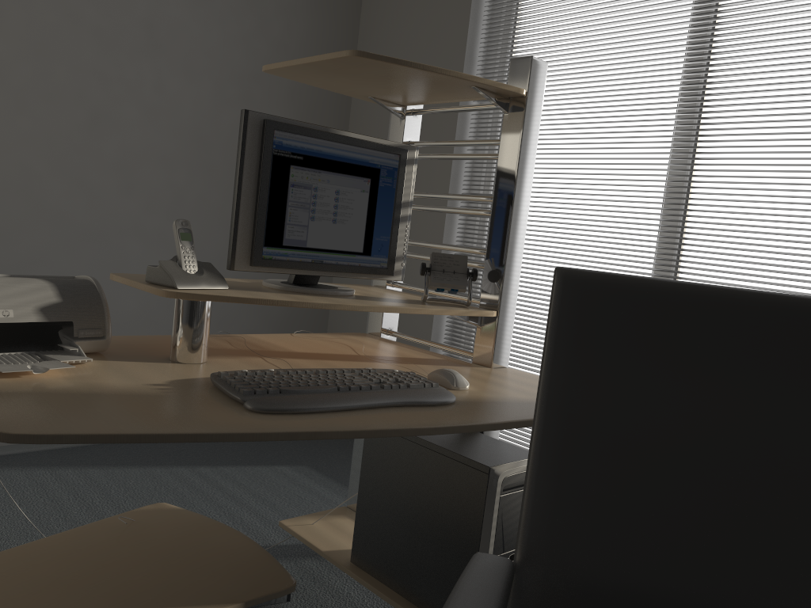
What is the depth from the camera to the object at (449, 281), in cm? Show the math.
Edges: (420, 274), (478, 274)
Real span across the line of sight ~ 15.7 cm
Apparent span = 478 - 420 = 58 px
Focal length ~ 700 px
Depth = focal length * real span / apparent span = 700 * 15.7 / 58 = 189.5 cm
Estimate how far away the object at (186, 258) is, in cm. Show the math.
Edges: (145, 281), (226, 281)
Real span across the line of sight ~ 18.4 cm
Apparent span = 226 - 145 = 81 px
Depth = focal length * real span / apparent span = 700 * 18.4 / 81 = 159.0 cm
